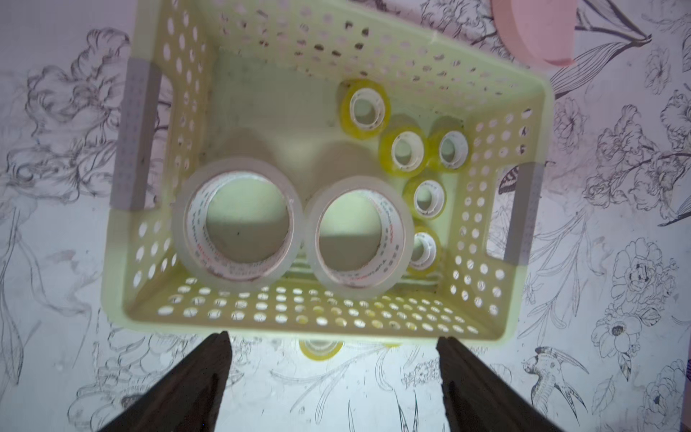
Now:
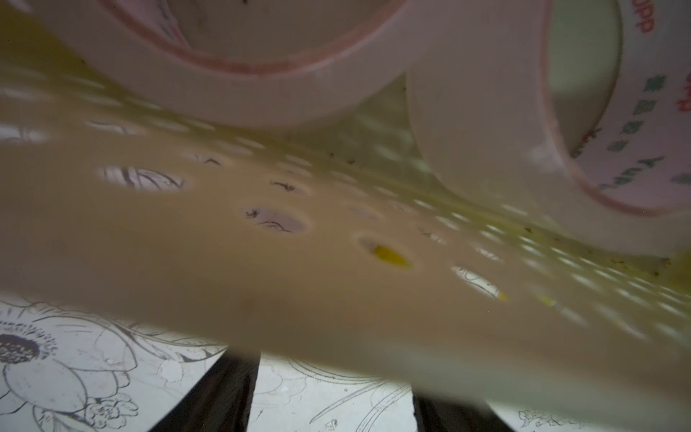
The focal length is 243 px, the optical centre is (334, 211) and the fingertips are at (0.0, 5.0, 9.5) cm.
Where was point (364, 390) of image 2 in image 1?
[314, 385]
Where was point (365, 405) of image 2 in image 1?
[317, 394]
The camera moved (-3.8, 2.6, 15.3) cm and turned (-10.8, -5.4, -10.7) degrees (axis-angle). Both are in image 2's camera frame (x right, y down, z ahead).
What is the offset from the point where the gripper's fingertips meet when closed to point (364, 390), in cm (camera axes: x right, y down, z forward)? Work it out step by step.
Same point in image 1: (314, 385)
Lens distortion: small, but non-square pixels can throw off triangulation
Estimated depth ≈ 12.8 cm
Right of the camera ≈ 1.6 cm
Down from the camera ≈ 8.8 cm
From the fingertips = (right, down, depth) − fingertips = (1.6, 8.8, 12.8) − (0.0, 5.0, 9.5) = (1.6, 3.8, 3.3) cm
Between the fingers? no
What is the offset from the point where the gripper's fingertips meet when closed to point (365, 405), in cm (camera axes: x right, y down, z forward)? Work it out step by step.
Same point in image 1: (317, 394)
Lens distortion: small, but non-square pixels can throw off triangulation
Estimated depth ≈ 13.1 cm
Right of the camera ≈ 1.7 cm
Down from the camera ≈ 9.8 cm
From the fingertips = (right, down, depth) − fingertips = (1.7, 9.8, 13.1) − (0.0, 5.0, 9.5) = (1.7, 4.8, 3.6) cm
Between the fingers? no
